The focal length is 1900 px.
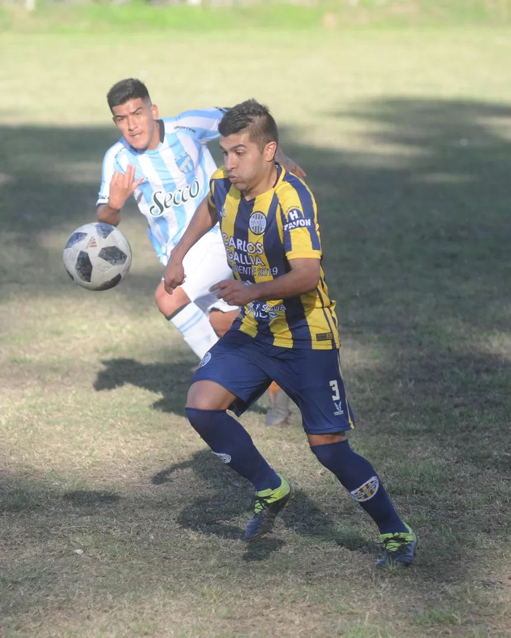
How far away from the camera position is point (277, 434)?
425 inches

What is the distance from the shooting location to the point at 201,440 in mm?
10609

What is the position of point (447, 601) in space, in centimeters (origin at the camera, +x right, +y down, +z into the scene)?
(72, 106, 711)

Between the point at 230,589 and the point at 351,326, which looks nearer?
the point at 230,589

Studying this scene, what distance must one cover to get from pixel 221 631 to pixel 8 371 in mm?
6343

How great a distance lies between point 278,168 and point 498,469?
8.48 ft

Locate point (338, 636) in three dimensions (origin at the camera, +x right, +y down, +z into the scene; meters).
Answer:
(0.29, 1.11, 6.67)

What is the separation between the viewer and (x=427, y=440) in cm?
1040

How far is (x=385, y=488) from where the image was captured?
30.6 feet

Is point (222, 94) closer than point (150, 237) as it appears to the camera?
No

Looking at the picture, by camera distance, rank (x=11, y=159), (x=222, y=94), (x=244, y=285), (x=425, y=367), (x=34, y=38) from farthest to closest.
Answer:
(x=34, y=38), (x=222, y=94), (x=11, y=159), (x=425, y=367), (x=244, y=285)

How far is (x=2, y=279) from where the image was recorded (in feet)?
56.1

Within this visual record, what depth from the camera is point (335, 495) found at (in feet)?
30.2

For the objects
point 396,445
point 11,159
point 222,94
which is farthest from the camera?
point 222,94

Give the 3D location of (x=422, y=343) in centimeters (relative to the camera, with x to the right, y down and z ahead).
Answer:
(119, 17, 1357)

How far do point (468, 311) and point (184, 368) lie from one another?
2.87m

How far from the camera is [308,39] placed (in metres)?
55.3

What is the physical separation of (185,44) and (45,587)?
47013 mm

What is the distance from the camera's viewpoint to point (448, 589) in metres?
7.26

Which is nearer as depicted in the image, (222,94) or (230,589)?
(230,589)

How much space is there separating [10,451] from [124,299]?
5.97 m

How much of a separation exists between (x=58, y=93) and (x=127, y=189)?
96.7ft

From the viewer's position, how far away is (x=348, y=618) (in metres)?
6.89
